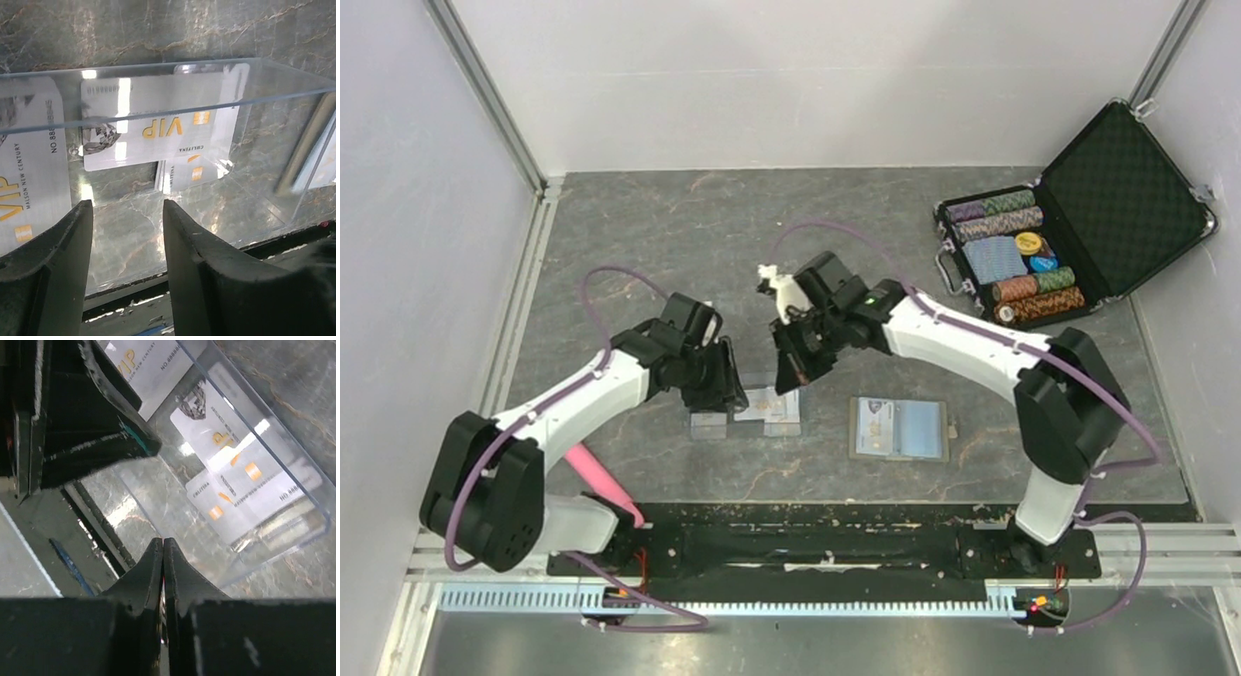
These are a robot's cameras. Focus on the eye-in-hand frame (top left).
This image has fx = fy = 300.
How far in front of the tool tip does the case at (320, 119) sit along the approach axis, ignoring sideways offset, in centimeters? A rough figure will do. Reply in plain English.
In the gripper's forward direction, the gap from the tips to the case at (320, 119) measures 10cm.
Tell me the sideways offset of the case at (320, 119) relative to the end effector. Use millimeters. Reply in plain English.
The lateral shift required before the jaws line up with the case at (320, 119) is 154mm right.
